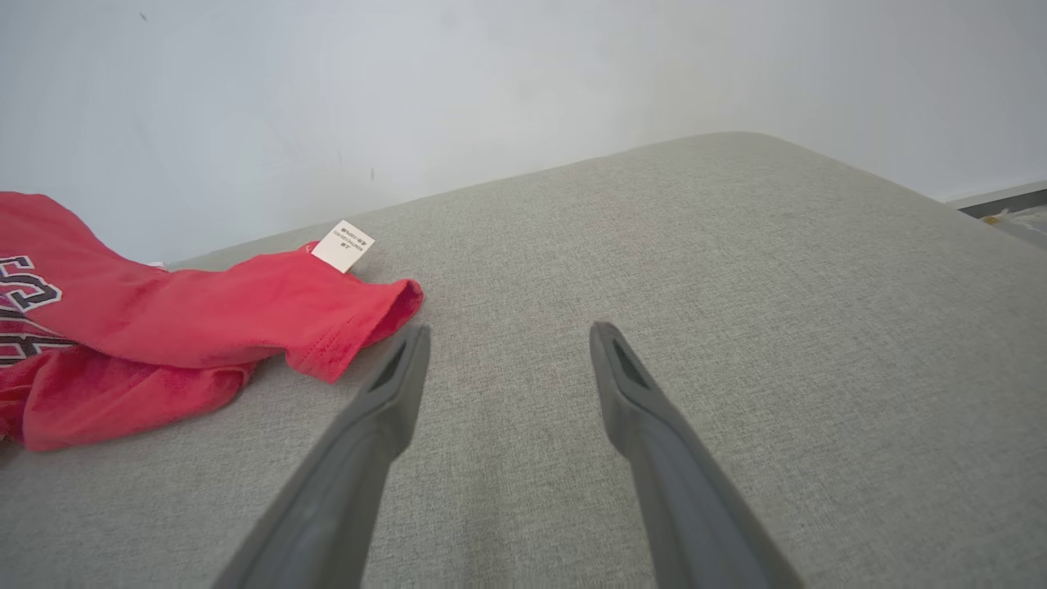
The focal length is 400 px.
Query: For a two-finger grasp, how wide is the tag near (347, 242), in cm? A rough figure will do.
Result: 3 cm
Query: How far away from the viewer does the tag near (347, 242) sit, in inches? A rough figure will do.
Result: 10 in
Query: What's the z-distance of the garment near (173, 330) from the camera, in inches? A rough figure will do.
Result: 8 in
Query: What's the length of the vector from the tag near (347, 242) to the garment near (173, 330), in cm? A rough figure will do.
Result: 11 cm
